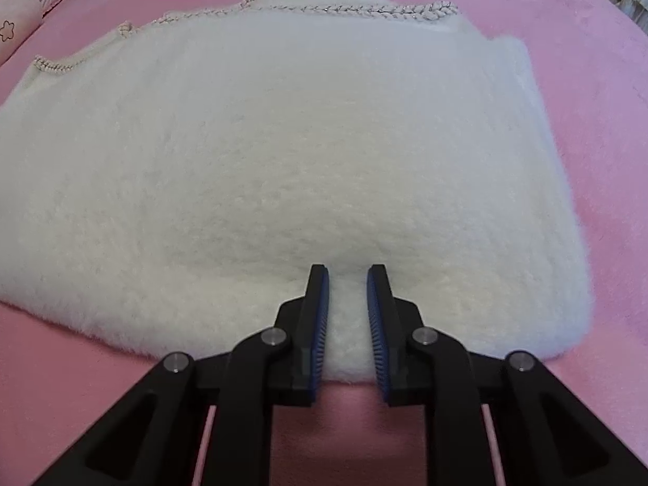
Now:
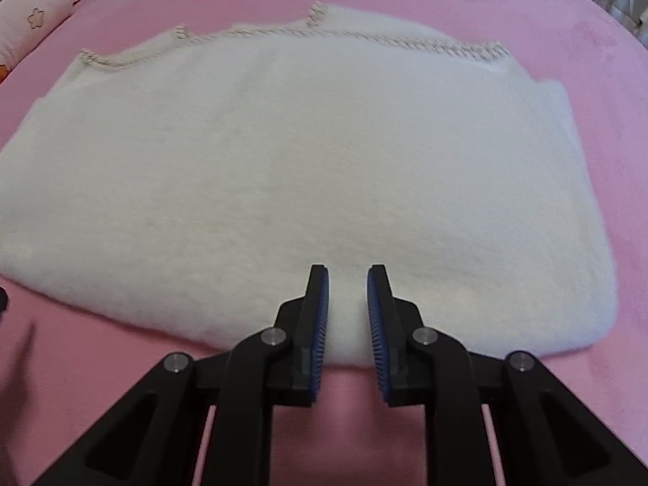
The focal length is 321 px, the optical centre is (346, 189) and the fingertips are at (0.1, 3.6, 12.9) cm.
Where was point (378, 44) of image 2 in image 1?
[305, 14]
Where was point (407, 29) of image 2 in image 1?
out of view
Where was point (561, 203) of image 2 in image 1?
[514, 169]
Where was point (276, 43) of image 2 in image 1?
[198, 26]
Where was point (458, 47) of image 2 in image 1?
[398, 10]
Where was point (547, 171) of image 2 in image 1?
[496, 132]
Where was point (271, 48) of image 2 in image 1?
[194, 32]
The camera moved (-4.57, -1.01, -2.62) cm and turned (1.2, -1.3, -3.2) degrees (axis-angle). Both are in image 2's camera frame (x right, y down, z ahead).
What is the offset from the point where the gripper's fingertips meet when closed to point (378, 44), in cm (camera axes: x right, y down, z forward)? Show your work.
Match in image 1: (305, 14)
Lens distortion: too large to triangulate
Depth ~ 26.7 cm
Right of the camera ~ 2.9 cm
Down from the camera ~ -13.1 cm
Offset = (right, down, depth) - fingertips = (2.9, -13.1, 26.7) - (0.1, 3.6, 12.9) = (2.8, -16.7, 13.8) cm
Between the fingers? no
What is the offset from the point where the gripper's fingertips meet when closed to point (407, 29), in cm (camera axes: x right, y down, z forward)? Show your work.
Match in image 1: out of view, so can't triangulate
Depth ~ 29.7 cm
Right of the camera ~ 6.2 cm
Down from the camera ~ -16.6 cm
Offset = (right, down, depth) - fingertips = (6.2, -16.6, 29.7) - (0.1, 3.6, 12.9) = (6.1, -20.2, 16.8) cm
Between the fingers? no
